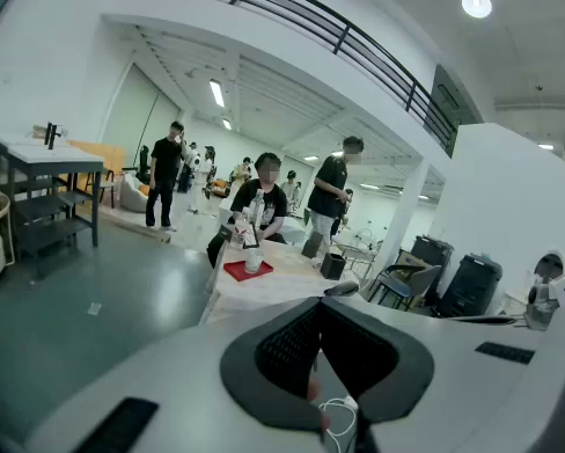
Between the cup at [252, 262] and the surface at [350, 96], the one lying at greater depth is the surface at [350, 96].
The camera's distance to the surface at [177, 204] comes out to 3.90 meters.
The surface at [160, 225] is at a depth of 2.64 meters.
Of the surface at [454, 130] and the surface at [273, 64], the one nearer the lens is the surface at [273, 64].
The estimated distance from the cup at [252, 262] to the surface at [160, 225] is 2.70 meters.
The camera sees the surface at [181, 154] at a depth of 2.30 meters.
